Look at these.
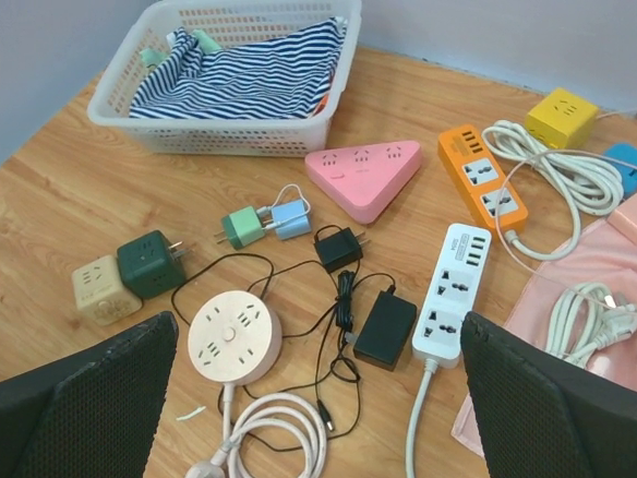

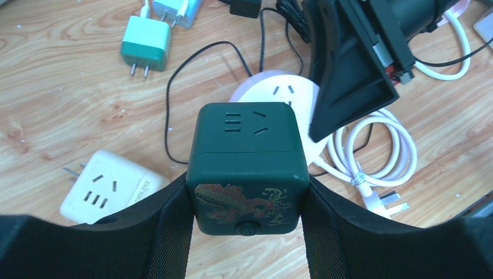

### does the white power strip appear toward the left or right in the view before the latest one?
right

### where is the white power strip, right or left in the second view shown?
left

